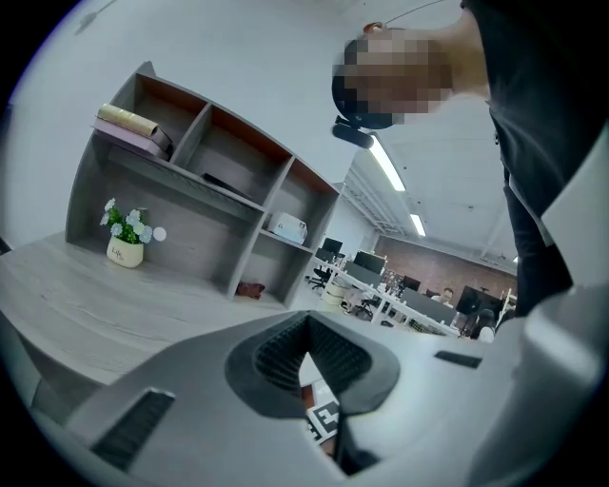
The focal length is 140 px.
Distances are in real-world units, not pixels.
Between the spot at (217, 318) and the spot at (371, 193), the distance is 13.3 ft.
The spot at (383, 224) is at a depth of 16.3 ft.
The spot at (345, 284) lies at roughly 10.8 ft from the camera.
